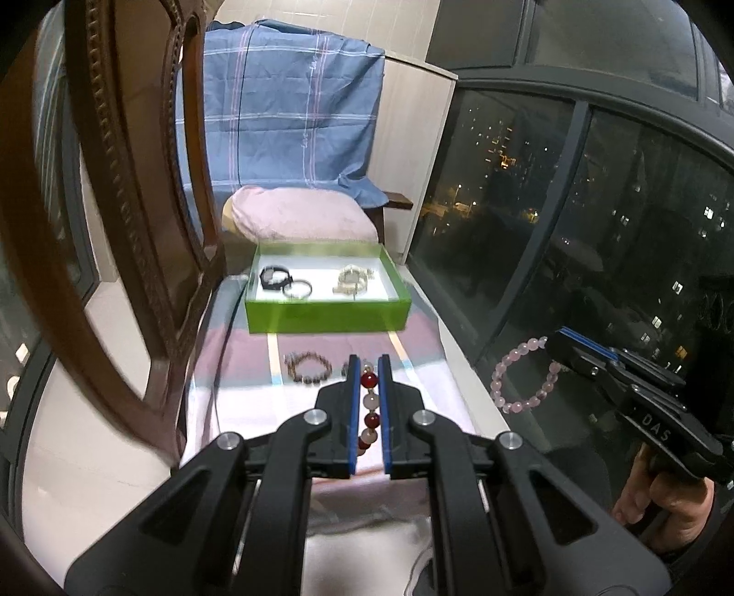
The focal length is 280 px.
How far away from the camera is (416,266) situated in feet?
5.12

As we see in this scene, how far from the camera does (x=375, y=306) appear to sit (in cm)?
45.8

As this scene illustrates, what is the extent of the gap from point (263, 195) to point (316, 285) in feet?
1.21

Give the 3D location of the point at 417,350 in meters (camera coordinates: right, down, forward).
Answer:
(0.087, 0.104, 0.473)

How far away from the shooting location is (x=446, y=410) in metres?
0.38

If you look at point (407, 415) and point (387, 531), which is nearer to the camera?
point (407, 415)

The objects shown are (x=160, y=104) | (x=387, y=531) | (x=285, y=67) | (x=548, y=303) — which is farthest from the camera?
(x=285, y=67)

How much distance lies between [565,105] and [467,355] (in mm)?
1033

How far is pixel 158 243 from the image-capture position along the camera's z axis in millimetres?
250

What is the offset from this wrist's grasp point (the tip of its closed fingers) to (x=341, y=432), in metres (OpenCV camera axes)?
(-0.007, 0.007, -0.056)

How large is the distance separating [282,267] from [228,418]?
1.070ft

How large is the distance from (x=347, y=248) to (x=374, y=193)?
23.69 inches

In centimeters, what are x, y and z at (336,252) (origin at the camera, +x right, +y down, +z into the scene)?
(-6.7, -8.5, 61.7)

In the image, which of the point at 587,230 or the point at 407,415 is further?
the point at 587,230

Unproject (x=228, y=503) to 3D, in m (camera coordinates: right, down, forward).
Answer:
(-0.034, 0.053, 0.048)

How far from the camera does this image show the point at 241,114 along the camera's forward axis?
0.89 metres

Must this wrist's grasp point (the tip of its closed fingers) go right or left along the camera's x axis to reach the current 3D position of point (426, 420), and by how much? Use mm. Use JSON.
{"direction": "right", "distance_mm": 18}

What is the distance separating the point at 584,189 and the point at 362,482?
2.887ft

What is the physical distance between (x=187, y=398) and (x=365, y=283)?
405 millimetres

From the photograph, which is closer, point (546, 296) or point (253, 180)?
point (546, 296)

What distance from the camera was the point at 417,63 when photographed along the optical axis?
969 millimetres

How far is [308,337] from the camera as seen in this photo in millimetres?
455

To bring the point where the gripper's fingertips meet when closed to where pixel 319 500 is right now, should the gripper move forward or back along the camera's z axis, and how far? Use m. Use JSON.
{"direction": "forward", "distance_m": 0.152}

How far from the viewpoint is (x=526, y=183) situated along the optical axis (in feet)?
2.71

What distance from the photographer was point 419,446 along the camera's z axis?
0.225 feet

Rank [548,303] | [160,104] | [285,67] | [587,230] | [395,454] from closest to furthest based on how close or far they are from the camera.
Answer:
1. [395,454]
2. [160,104]
3. [587,230]
4. [548,303]
5. [285,67]

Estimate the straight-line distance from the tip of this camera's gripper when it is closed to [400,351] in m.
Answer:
0.35
